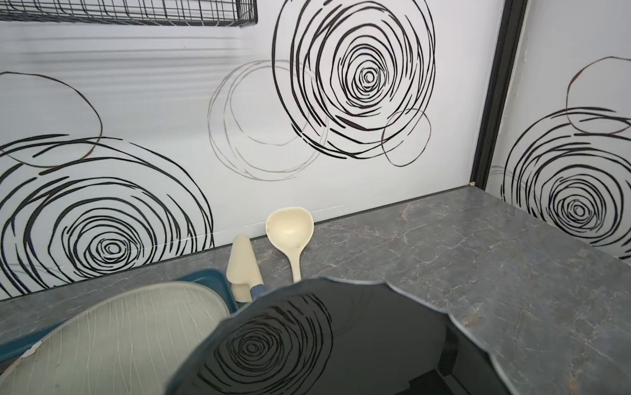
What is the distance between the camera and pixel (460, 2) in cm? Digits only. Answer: 47.8
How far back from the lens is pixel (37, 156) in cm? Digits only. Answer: 40.9
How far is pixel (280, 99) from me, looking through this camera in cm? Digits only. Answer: 46.6
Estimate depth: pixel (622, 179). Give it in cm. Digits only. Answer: 40.0
